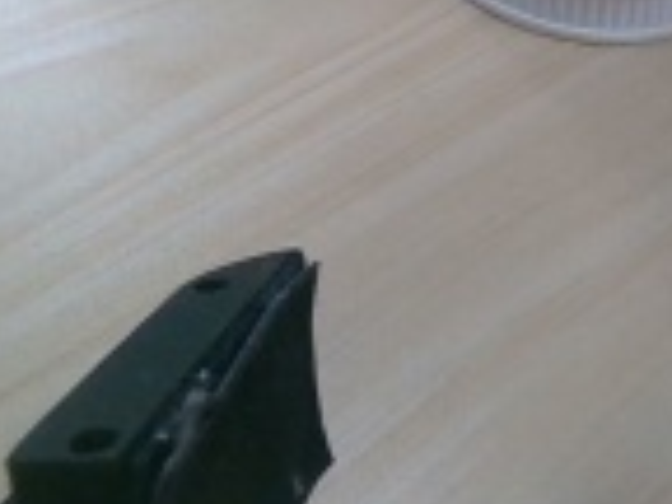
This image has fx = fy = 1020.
Looking through the camera, the point at (543,156) is about 8 inches away.
By my estimate, the point at (231,473) is 3 inches from the camera.
The range from the camera to the point at (408,422) is 7 inches.
The distance from the camera to the point at (669,469) comes out to 6 inches.
The actual distance between the point at (543,156) and the point at (408,422) is close to 3 inches.
The distance from the camera to the point at (7,403) is 7 inches.
From the viewpoint of this photo, the point at (567,366) is 7 inches away.
